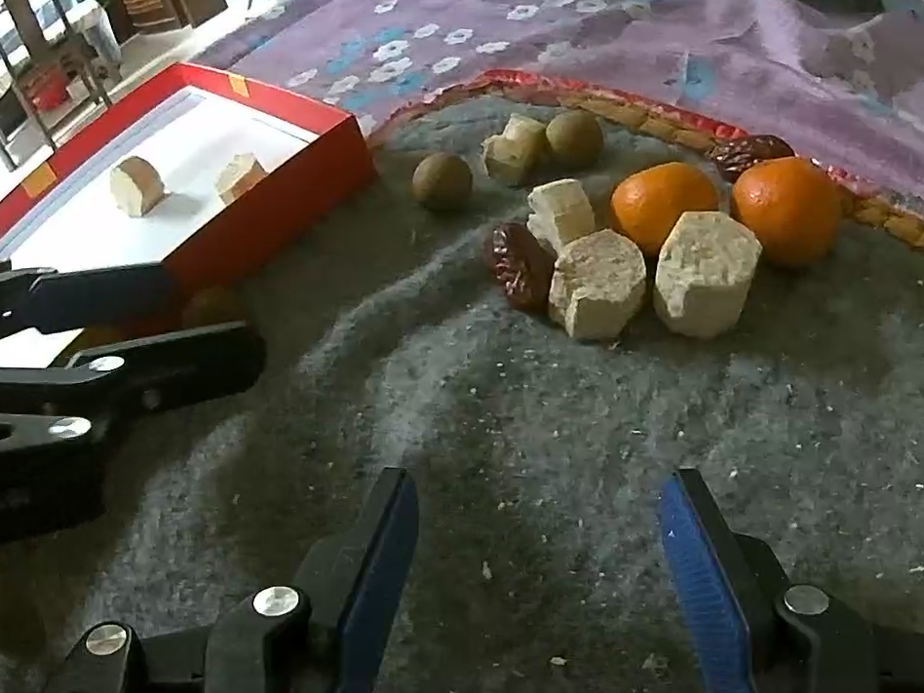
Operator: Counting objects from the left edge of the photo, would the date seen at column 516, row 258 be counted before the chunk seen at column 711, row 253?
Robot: yes
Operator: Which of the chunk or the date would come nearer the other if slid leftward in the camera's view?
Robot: the chunk
